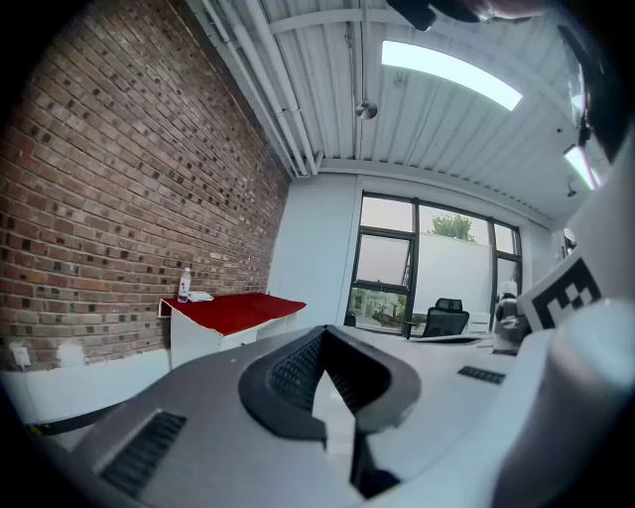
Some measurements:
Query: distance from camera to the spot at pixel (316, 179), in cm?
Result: 228.8 cm
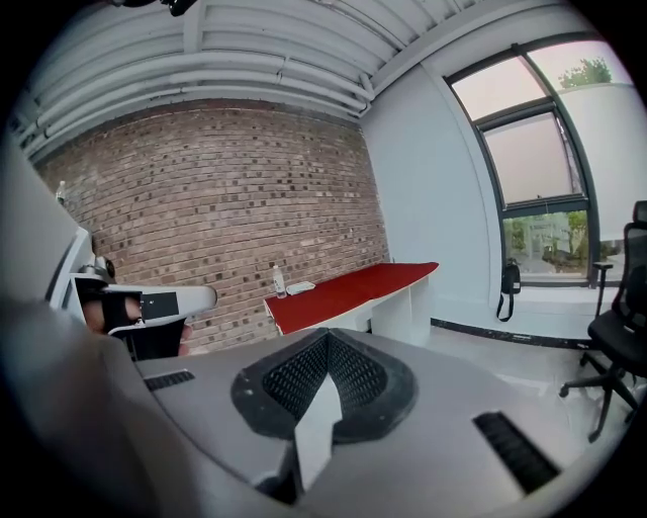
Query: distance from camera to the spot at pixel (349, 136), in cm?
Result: 155.2 cm
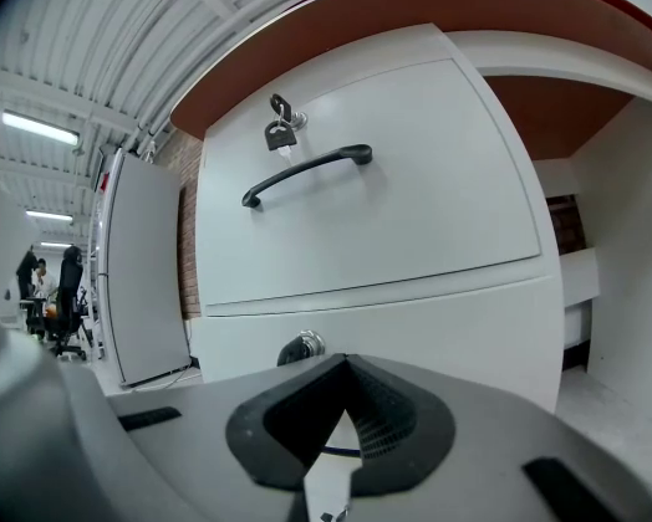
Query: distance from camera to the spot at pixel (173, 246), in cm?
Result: 126.3 cm
